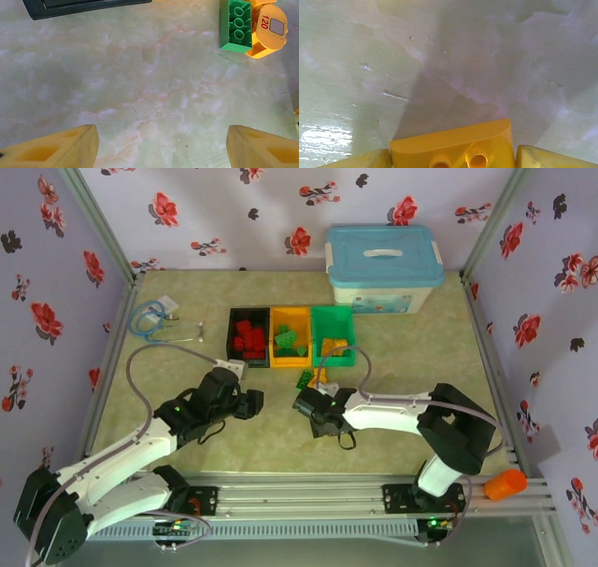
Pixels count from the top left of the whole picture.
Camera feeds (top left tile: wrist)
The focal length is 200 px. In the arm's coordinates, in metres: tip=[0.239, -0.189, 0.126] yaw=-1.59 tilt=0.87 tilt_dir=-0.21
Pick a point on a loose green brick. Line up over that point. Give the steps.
Loose green brick: pixel (236, 23)
Going straight down, the gripper lands at: (138, 126)
Offset right in the picture ~ 0.116 m
Offset up in the picture ~ 0.125 m
Picture right, in the arm's axes = (cos(yaw), sin(yaw)) = (cos(-1.59), sin(-1.59)) = (-0.019, -1.000)
Picture up, in the arm's axes = (-sin(yaw), cos(yaw)) = (1.000, -0.019)
Move = offset right * picture right + offset up * picture up = 0.116 * (-0.019, -1.000) + 0.125 * (1.000, -0.019) = (0.123, -0.118) m
New position = tip + move = (0.239, -0.189) + (0.123, -0.118) = (0.362, -0.307) m
Length of the move = sqrt(0.123**2 + (-0.118)**2) = 0.170 m
Lined up to begin with (within 0.02 m)? 0.170 >= 0.02, so no
